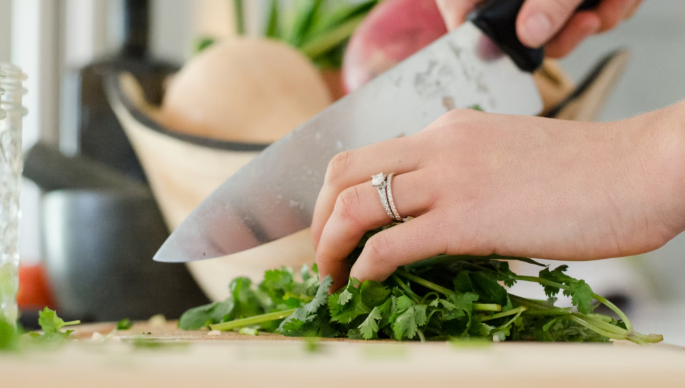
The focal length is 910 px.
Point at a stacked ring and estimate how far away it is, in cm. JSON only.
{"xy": [390, 197], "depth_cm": 34.2}
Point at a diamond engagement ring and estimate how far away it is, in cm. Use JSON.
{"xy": [381, 192], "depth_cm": 34.2}
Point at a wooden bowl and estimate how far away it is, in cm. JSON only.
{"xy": [217, 162], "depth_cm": 48.5}
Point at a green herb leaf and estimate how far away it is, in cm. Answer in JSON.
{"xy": [206, 314], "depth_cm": 40.5}
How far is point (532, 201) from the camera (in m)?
0.336
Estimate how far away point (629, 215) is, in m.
0.335
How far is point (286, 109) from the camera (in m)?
0.555
